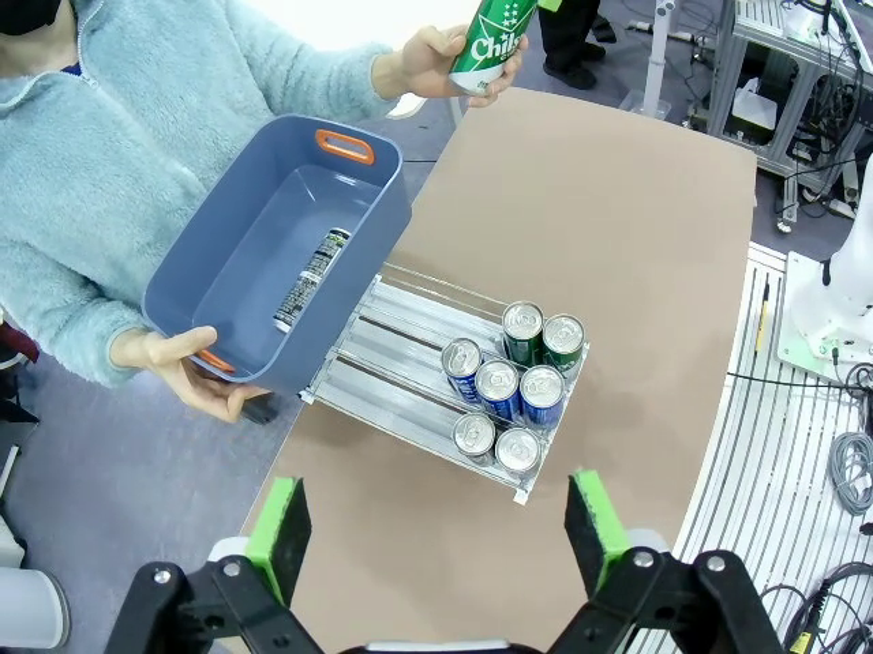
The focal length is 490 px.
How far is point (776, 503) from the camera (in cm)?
66.7
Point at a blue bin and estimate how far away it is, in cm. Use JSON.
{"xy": [310, 176], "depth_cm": 58.7}
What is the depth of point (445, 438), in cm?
69.2
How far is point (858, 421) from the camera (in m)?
0.68
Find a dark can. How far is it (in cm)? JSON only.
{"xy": [461, 354], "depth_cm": 59.4}
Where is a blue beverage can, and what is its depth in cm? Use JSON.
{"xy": [498, 375], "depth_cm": 57.2}
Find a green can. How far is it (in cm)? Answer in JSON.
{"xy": [498, 26], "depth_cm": 40.3}
